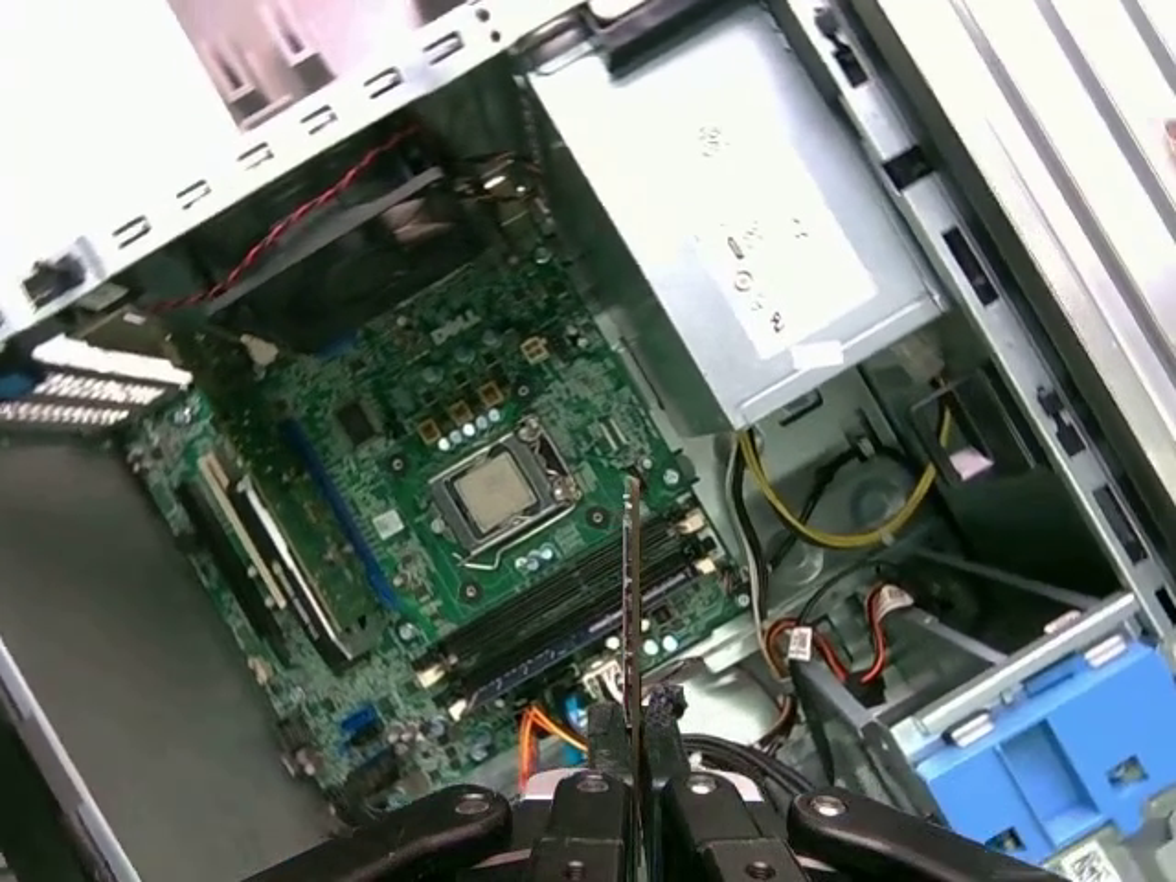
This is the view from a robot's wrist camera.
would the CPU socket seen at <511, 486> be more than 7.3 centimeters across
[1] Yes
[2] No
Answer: [2]
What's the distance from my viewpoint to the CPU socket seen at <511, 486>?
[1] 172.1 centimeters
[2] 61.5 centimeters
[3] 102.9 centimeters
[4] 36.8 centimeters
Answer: [4]
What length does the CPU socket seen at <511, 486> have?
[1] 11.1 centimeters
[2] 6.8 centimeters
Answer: [2]
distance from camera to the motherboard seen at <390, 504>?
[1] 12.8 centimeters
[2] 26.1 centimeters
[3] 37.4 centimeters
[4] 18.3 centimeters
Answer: [3]
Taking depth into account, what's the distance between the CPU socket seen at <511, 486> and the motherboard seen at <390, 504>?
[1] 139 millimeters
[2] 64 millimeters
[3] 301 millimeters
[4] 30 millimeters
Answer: [2]
